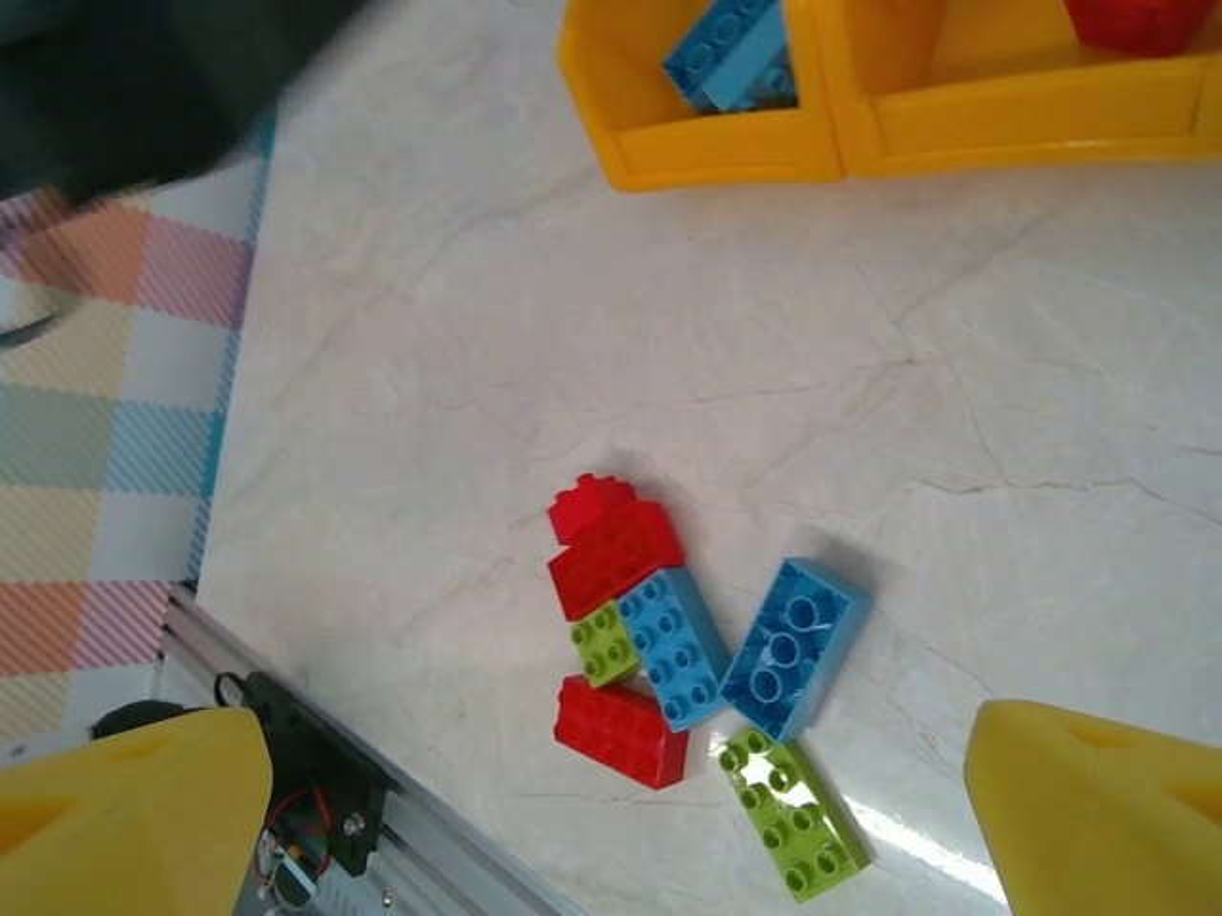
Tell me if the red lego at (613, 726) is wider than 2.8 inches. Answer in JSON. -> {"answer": false}
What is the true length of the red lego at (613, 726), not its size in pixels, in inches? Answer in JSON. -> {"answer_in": 2.6}
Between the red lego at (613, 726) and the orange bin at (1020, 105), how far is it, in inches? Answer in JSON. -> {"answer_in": 11.1}
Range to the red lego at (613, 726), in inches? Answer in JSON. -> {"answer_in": 13.3}
